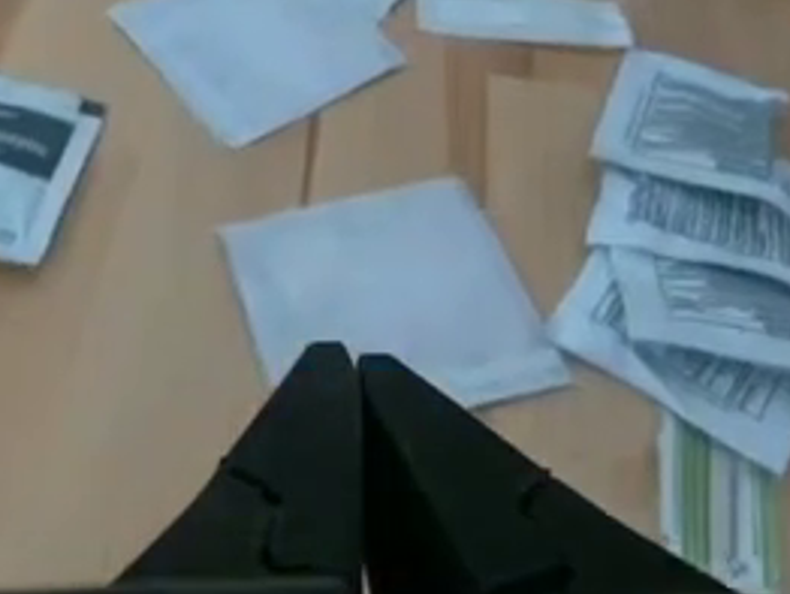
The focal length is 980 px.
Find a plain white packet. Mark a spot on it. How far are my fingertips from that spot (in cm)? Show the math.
Where the fingertips would meet: pixel (367, 394), depth ≈ 11.0 cm
Plain white packet: pixel (378, 272), depth ≈ 22.5 cm
Forward = object depth - fingertip depth = 22.5 - 11.0 = 11.5 cm
Right of the fingertips ≈ 1.3 cm
Down from the fingertips ≈ -0.8 cm
Distance = √(forward² + right² + down²) = √(11.5² + 1.3² + (-0.8)²) = 11.6 cm
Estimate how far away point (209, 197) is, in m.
0.237
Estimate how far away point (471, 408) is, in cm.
20.7
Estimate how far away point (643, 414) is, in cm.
20.7
